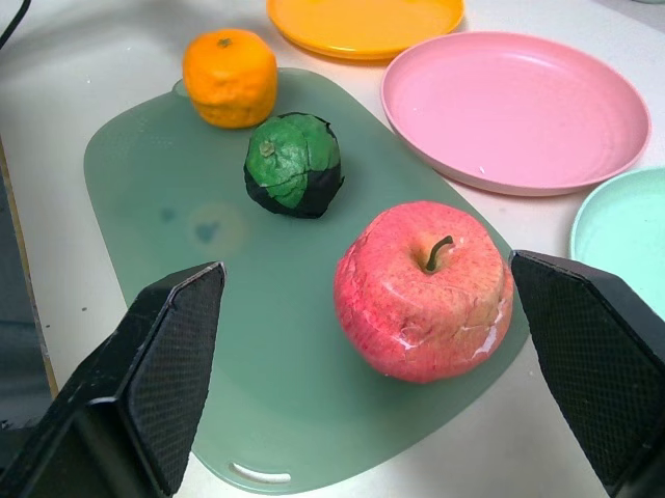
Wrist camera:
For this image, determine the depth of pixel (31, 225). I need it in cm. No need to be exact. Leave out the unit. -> 27
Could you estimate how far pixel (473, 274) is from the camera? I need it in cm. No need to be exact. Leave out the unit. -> 17
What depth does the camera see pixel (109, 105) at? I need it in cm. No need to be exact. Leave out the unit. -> 35
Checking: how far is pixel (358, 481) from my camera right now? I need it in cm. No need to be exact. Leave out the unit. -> 18
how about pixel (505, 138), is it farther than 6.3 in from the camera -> Yes
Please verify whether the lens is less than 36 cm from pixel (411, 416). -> Yes
